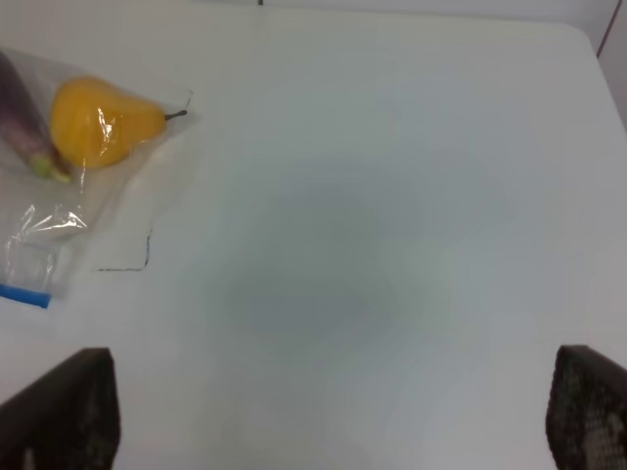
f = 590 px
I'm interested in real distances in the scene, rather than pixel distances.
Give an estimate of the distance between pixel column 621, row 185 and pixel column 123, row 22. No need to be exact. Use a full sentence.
Pixel column 621, row 185 and pixel column 123, row 22 are 58 cm apart.
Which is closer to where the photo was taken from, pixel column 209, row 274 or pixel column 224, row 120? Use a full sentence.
Of pixel column 209, row 274 and pixel column 224, row 120, nearest the camera position is pixel column 209, row 274.
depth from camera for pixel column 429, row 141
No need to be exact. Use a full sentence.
Pixel column 429, row 141 appears at a camera distance of 57 cm.
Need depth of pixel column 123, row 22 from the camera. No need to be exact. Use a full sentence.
The z-distance from the camera to pixel column 123, row 22 is 72 cm.
